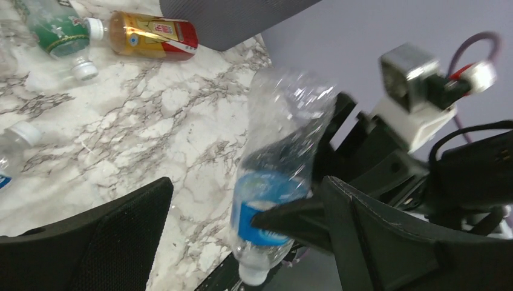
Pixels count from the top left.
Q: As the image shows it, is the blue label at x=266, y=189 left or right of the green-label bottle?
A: Right.
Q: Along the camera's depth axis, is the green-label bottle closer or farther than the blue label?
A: Farther.
